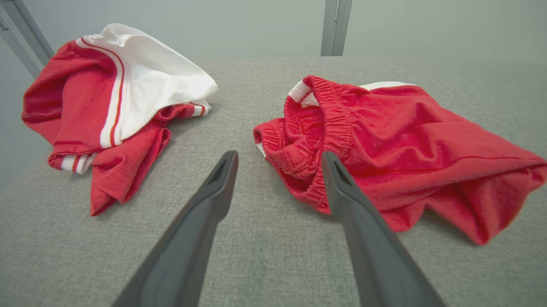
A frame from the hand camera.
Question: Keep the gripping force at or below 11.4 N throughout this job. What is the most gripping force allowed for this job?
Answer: 11.4 N

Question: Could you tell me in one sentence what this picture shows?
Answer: Two dark gripper fingers reach over a grey surface where two crumpled pieces of red and white clothing are lying.

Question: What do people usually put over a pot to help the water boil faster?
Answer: A lid

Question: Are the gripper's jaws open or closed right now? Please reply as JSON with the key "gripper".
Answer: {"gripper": "open"}

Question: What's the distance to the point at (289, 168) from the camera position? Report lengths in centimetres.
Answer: 13.5 centimetres.

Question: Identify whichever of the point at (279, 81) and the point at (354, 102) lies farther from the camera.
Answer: The point at (279, 81).

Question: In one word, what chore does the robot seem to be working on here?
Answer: Laundry

